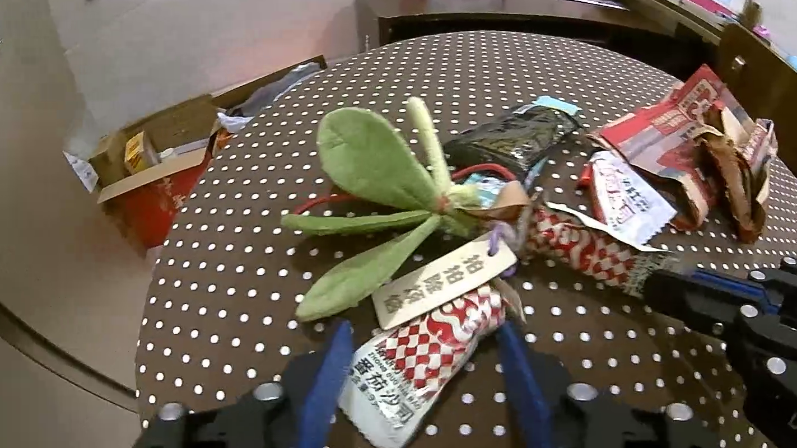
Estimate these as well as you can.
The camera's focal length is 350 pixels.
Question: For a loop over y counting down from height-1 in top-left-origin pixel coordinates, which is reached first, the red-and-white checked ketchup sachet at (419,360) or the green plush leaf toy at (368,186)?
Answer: the red-and-white checked ketchup sachet

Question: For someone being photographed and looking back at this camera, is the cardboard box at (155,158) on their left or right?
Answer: right

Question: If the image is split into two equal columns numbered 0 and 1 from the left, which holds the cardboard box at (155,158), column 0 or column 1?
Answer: column 0

